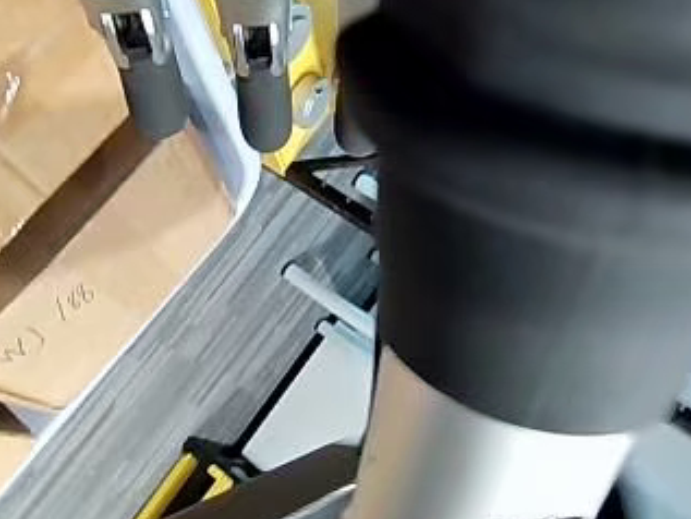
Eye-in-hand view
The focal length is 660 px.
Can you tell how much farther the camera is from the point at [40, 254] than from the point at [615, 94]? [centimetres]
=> Around 32.8 centimetres, I think.
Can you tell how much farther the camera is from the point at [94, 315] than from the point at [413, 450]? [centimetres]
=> Around 37.4 centimetres, I think.
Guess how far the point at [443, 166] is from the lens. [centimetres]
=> It's about 5.9 centimetres away.
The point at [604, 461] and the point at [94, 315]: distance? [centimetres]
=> approx 42.9 centimetres
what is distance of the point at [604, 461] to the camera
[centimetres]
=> Its depth is about 7.2 centimetres.
